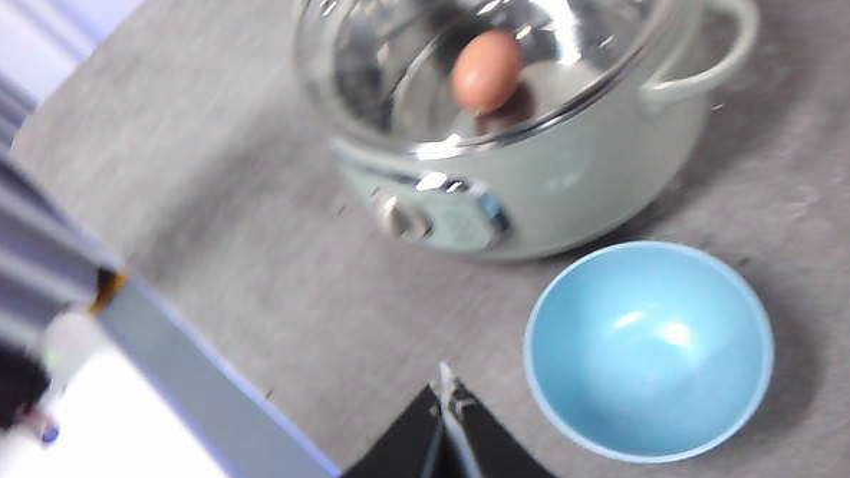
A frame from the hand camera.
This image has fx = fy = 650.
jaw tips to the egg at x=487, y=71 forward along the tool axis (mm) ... 321
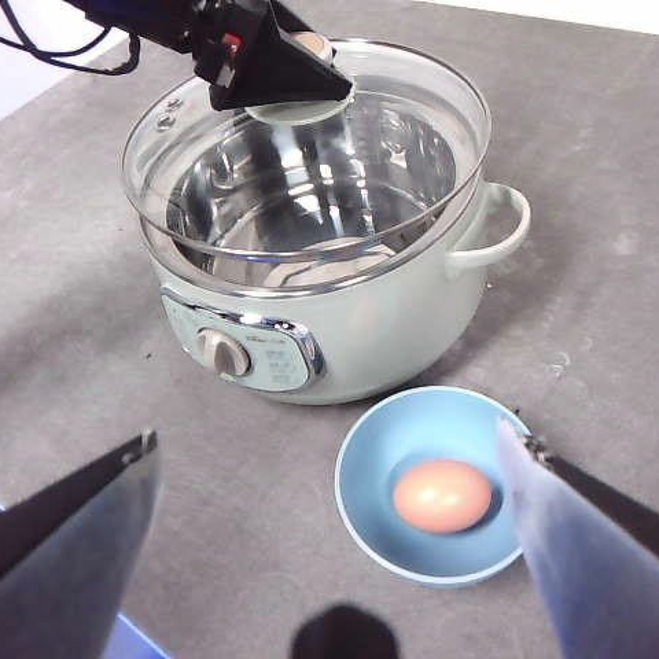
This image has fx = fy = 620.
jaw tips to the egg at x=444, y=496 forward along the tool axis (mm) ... 189
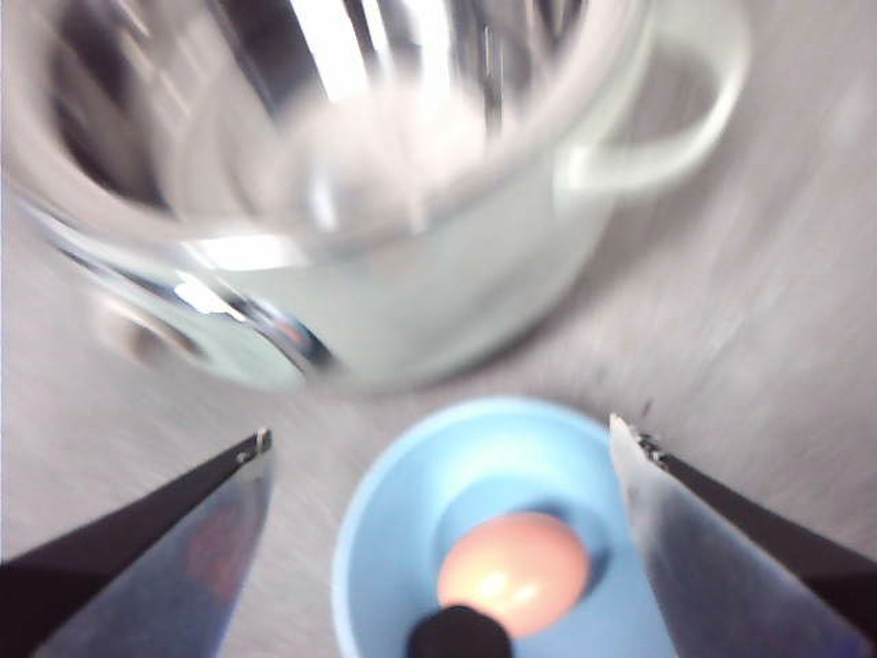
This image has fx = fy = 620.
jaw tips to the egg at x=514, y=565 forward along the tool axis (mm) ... 65
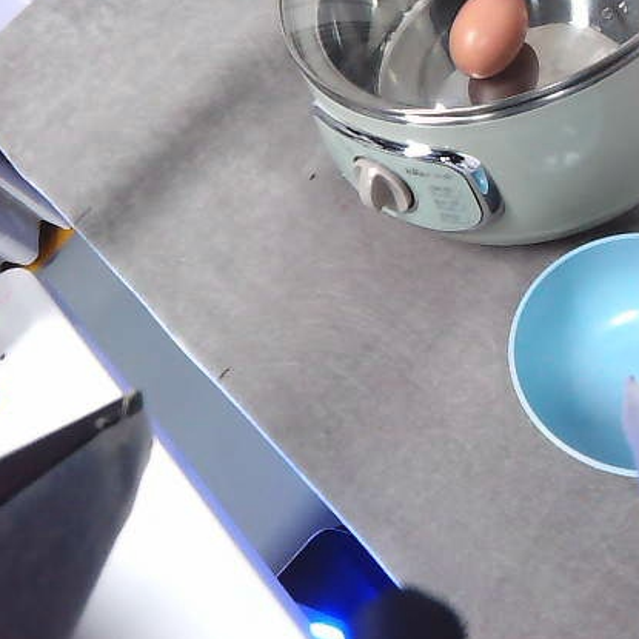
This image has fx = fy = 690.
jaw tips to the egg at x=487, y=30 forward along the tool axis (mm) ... 311
